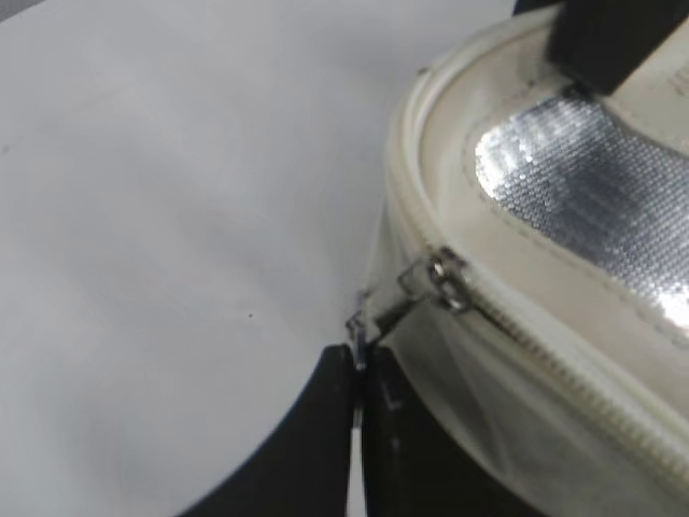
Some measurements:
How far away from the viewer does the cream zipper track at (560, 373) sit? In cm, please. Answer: Around 8.1cm
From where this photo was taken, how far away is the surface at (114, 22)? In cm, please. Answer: Around 30.9cm
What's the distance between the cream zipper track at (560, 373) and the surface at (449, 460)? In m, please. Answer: Around 0.022m
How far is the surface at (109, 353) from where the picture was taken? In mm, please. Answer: Around 218mm
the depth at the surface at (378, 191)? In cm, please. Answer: Around 26.1cm
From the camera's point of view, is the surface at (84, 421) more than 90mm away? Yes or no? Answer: Yes
